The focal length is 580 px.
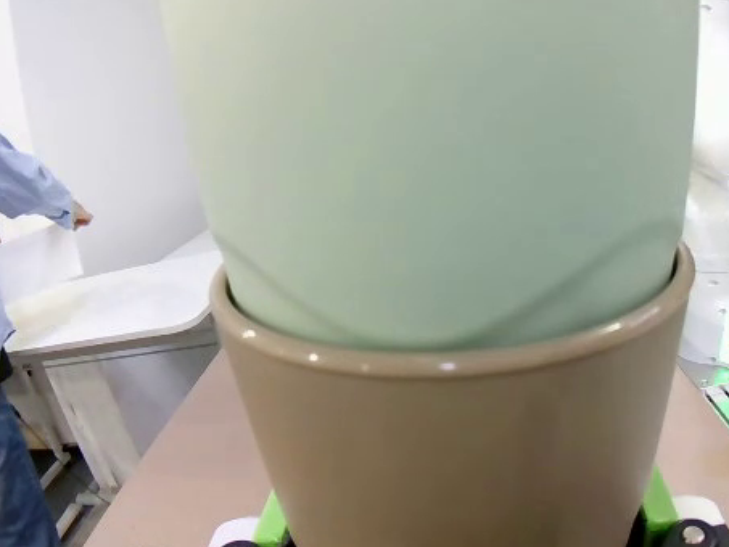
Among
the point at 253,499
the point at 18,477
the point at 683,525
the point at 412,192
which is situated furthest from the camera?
the point at 18,477

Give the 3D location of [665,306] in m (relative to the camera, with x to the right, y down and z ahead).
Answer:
(0.039, 0.004, 0.069)

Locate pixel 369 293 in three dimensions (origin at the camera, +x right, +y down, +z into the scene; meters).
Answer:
(0.001, 0.002, 0.066)

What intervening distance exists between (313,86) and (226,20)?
0.51 inches

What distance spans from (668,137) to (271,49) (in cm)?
4.8

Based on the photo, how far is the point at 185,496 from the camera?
0.527m

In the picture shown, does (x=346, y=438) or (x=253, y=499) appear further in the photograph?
(x=253, y=499)

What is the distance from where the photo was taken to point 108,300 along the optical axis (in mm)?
1371

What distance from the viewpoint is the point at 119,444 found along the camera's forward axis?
5.096ft

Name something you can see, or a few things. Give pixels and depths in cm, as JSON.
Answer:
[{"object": "mint cup", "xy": [430, 98], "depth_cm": 5.6}, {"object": "tan cup", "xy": [454, 485], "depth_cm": 7.0}]

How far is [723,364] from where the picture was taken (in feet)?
2.520

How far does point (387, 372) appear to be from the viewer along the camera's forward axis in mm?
65

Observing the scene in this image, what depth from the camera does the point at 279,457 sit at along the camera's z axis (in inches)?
3.29

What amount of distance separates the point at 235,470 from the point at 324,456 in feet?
1.744

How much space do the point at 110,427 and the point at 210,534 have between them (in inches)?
48.94

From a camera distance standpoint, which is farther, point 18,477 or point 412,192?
point 18,477

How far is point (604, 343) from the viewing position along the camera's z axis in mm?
64

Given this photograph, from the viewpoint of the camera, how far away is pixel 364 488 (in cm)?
7.4
